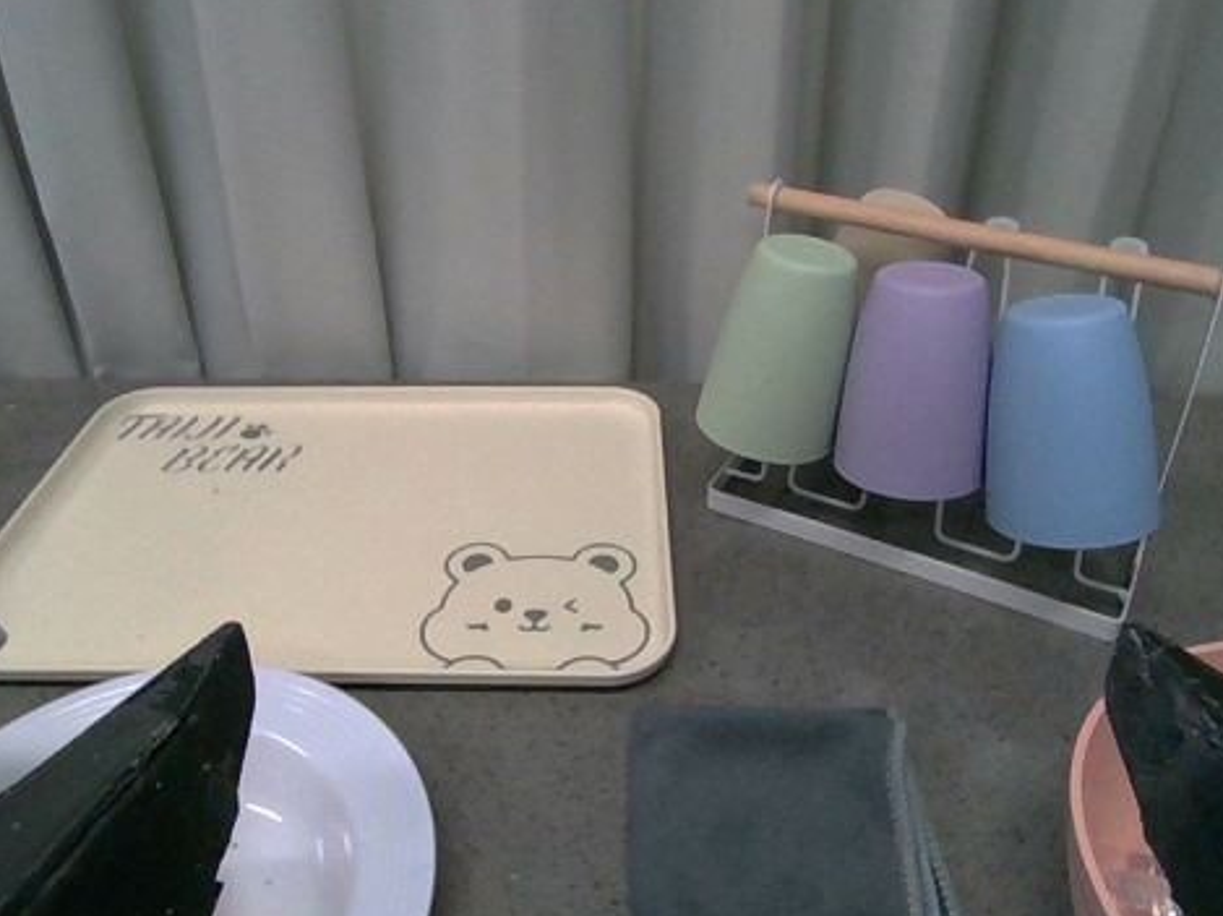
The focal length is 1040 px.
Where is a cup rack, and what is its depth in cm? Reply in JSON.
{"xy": [947, 546], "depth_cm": 57.2}
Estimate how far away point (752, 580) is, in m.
0.567
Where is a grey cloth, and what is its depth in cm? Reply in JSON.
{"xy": [786, 862], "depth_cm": 40.4}
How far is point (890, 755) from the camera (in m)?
0.439
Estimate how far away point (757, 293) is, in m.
0.545
